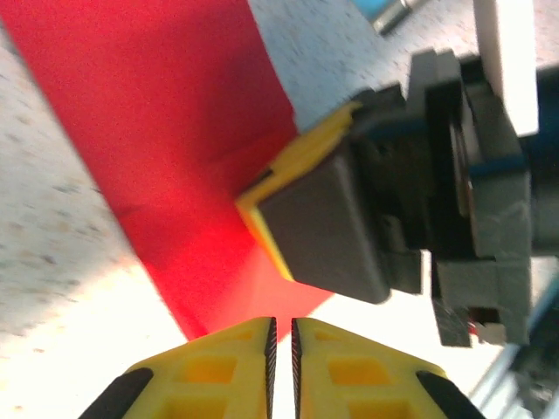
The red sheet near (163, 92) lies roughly 4.1 inches from the fingertips.
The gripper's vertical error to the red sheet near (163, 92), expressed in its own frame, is 2.1 inches up.
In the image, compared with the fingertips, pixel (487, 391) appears lower.
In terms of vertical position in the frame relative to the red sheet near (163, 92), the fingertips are further down.
